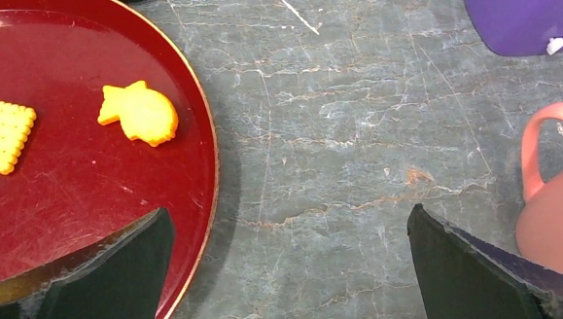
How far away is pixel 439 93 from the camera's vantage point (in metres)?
0.318

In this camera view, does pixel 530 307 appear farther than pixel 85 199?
No

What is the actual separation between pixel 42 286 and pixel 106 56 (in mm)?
264

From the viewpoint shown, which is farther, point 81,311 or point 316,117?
point 316,117

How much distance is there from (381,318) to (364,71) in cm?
17.9

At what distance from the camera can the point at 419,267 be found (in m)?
0.136

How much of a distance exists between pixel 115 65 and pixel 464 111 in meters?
0.261

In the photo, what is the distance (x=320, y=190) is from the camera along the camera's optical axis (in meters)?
0.287

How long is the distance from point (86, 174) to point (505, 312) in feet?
0.870

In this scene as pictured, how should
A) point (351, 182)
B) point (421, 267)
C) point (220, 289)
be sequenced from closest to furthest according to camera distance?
1. point (421, 267)
2. point (220, 289)
3. point (351, 182)

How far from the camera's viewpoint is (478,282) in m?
0.093

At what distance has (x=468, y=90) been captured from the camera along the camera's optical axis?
0.320m

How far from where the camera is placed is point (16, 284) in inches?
3.26

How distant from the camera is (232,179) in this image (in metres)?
0.288

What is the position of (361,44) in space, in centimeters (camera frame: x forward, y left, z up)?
(33.1, -6.3, 9.1)

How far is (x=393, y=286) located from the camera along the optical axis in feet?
0.874

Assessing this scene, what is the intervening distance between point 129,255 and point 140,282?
0.012 m

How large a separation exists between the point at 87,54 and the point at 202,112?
10.5cm

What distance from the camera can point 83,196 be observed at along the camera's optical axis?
0.275 m

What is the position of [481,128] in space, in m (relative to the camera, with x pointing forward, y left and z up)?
(0.309, -0.150, 0.023)

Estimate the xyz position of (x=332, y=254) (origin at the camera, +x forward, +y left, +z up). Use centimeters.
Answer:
(27.2, -3.3, -6.2)

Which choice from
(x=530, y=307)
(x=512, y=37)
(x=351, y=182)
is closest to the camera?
(x=530, y=307)
